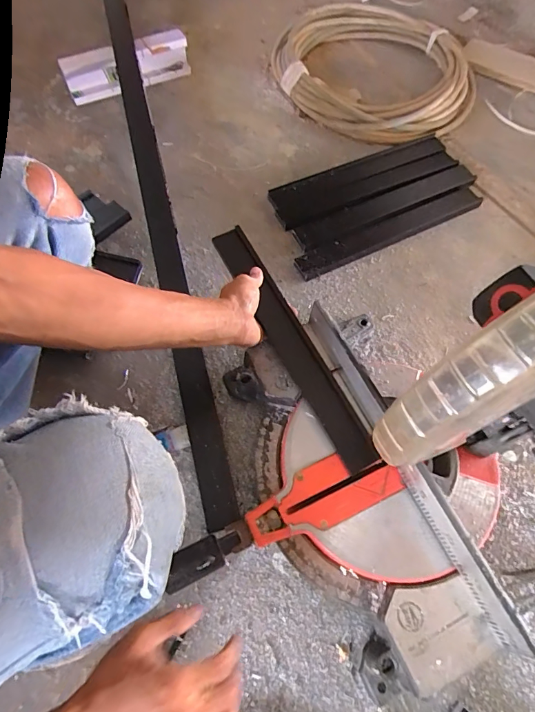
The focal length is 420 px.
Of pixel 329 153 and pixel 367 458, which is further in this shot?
pixel 329 153

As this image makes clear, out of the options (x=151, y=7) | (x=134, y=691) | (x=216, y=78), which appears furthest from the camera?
(x=151, y=7)

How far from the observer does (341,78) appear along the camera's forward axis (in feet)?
3.186

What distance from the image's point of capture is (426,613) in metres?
0.449

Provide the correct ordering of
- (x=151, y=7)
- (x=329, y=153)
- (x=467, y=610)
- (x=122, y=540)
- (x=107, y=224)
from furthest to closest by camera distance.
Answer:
(x=151, y=7), (x=329, y=153), (x=107, y=224), (x=467, y=610), (x=122, y=540)

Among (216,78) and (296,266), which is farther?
(216,78)

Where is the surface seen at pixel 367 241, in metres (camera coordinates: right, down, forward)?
(0.180, -0.207, 0.748)

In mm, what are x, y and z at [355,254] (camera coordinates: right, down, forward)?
(153, -177, 725)

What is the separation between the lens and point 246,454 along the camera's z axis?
59.4 centimetres

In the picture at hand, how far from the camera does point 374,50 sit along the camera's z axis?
103.9 centimetres

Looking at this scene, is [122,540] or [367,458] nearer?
[122,540]

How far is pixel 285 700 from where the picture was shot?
472mm

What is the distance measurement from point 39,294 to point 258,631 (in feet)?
1.479

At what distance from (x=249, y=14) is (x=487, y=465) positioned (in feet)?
4.027

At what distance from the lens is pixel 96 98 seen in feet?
2.987

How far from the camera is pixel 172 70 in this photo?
3.110ft

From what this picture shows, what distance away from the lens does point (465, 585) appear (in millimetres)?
461

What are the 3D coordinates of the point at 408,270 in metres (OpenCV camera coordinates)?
(0.251, -0.153, 0.739)

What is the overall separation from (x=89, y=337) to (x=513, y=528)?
0.577 metres

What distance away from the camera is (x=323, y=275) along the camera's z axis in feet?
2.374

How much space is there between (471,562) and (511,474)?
19.9 centimetres

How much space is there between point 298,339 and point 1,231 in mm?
352

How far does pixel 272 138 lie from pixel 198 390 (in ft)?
1.983
